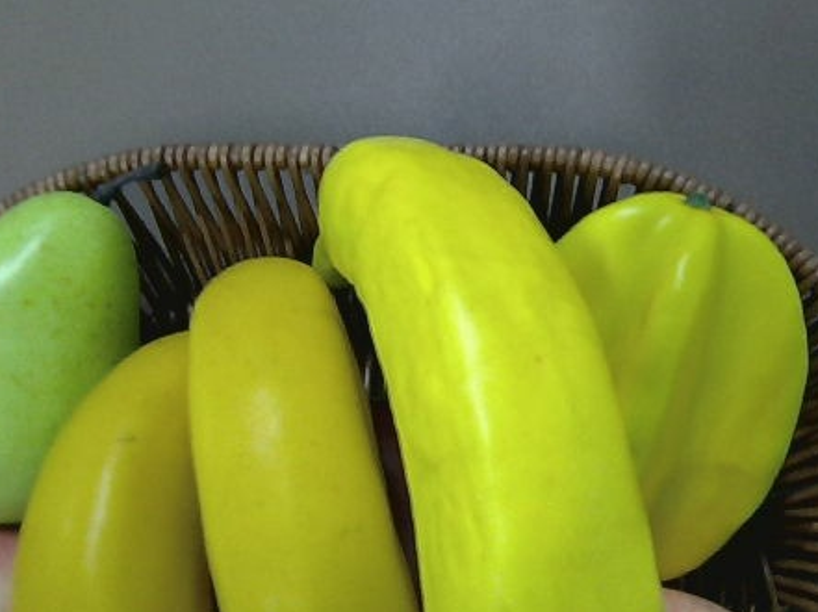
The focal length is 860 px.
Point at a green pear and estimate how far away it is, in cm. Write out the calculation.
Pixel: (15, 323)
Endpoints: (16, 206), (16, 522)
Apparent size = 522 - 206 = 316 px
True size ~ 8.1 cm
Distance from the camera = focal length * true size / apparent size = 860 * 8.1 / 316 = 22.0 cm
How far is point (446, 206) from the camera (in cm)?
12.4
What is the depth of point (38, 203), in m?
0.222
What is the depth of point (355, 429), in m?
0.174
